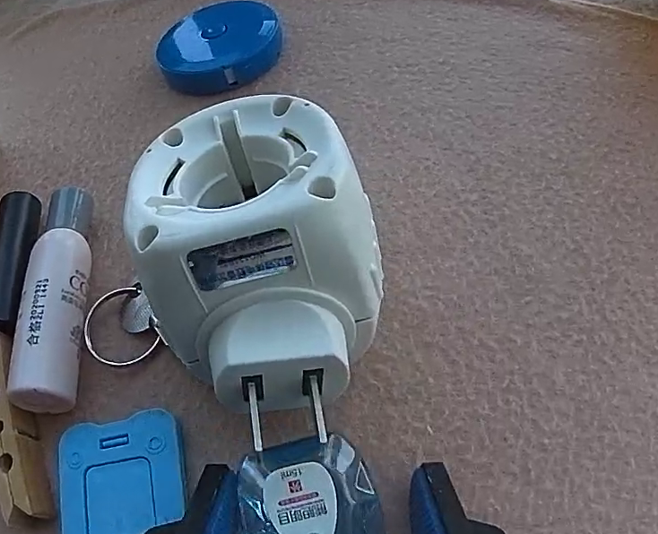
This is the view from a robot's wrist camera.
Q1. Find the depth of the spot at <480, 509>. Round it.
A1. ~0.12 metres

Q2. Find the depth of the spot at <605, 375>. Round it.
A2. ~0.13 metres

Q3. Find the depth of the spot at <65, 164>. Round it.
A3. ~0.19 metres

